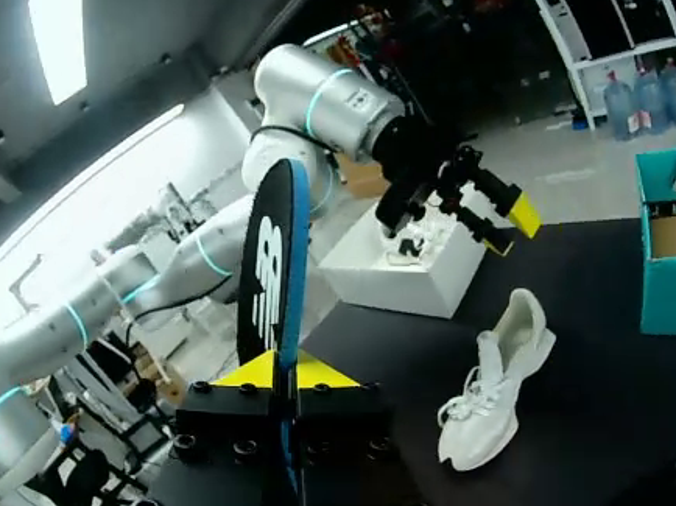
Pixel [8, 170] has a depth from the camera of 264cm.
In the real scene, pixel [304, 66] and pixel [64, 122] are separated by 476cm, point to point.
The range from the camera to pixel [64, 122] is 306cm.
Depth comparison of pixel [329, 357] and pixel [387, 184]: the farther is pixel [387, 184].
Along the camera's viewing axis, pixel [507, 301] is 61cm out.
By my estimate, pixel [304, 66] is 36cm from the camera.
